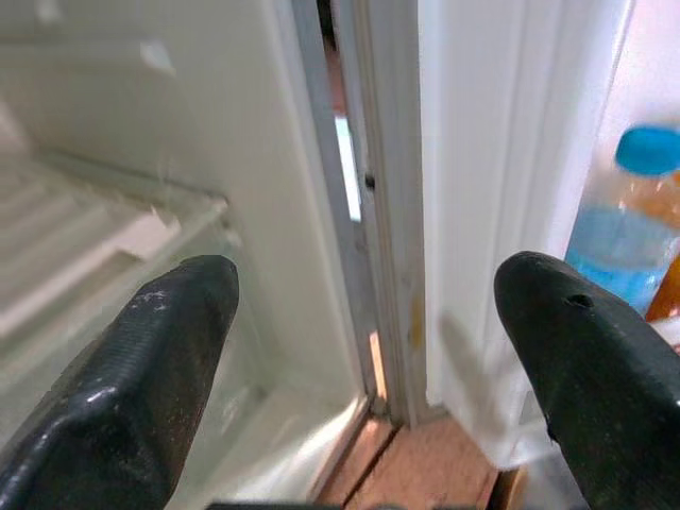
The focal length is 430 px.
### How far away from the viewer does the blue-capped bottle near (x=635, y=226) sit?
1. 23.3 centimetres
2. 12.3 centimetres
1

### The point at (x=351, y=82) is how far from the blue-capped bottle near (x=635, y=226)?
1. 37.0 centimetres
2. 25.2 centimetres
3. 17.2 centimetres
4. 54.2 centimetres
3

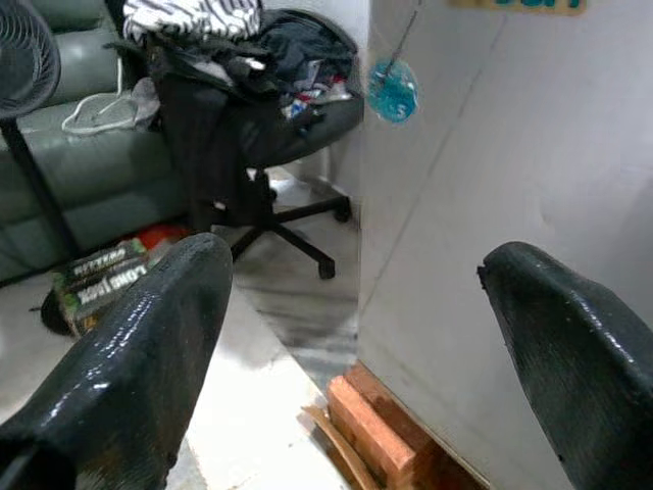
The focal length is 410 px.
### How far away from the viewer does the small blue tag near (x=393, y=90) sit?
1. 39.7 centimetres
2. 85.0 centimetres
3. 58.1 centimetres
1

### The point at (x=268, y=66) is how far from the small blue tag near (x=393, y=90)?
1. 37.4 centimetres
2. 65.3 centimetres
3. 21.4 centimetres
2

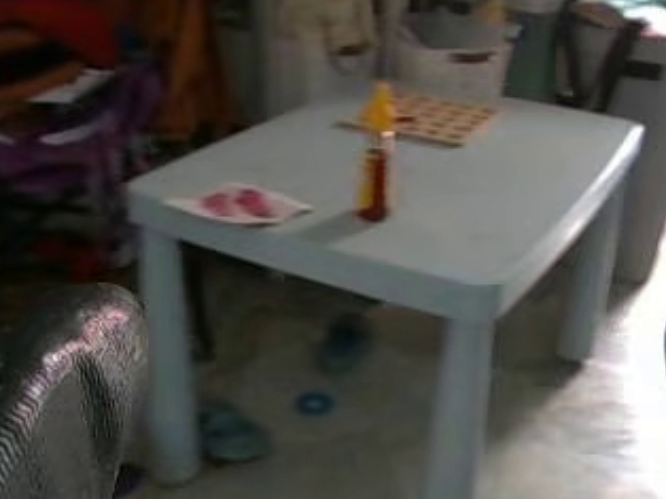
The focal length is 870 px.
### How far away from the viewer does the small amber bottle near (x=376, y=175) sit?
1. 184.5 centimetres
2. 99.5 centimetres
2

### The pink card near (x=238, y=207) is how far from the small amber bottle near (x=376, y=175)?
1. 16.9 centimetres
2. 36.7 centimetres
1

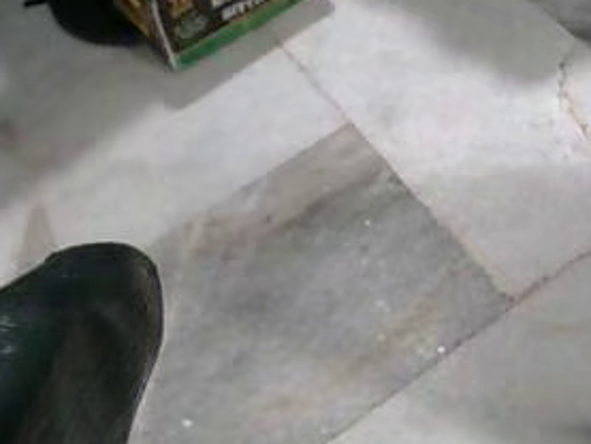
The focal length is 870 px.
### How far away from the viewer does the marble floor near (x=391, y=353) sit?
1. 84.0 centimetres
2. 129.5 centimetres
1

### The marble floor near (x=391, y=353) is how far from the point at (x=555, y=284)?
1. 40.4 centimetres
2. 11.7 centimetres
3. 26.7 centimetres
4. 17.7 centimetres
4

